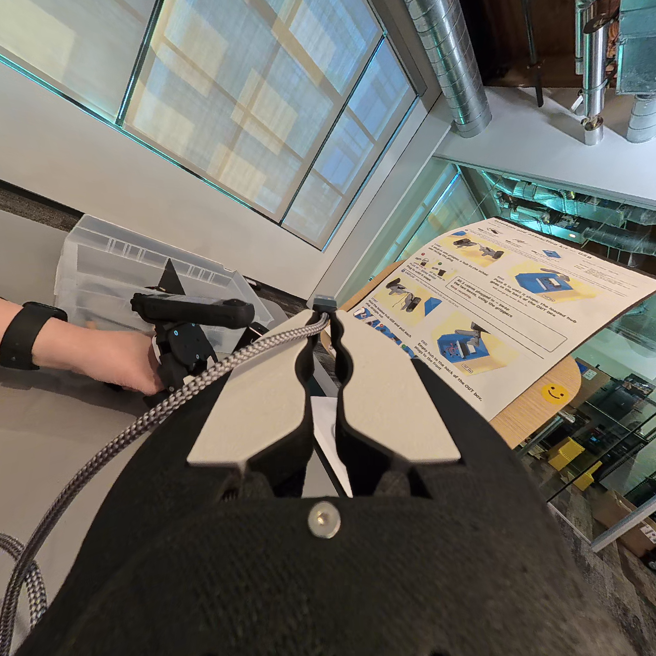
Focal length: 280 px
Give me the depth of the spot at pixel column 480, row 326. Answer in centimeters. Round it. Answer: Approx. 40 cm.
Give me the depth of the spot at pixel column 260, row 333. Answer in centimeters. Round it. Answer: Approx. 31 cm.
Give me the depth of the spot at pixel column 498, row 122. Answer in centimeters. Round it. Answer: Approx. 278 cm.
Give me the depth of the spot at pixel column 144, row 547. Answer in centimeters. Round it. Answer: Approx. 5 cm.
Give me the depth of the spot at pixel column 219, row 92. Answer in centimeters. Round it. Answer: Approx. 227 cm.
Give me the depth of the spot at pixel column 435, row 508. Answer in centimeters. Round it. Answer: Approx. 5 cm.
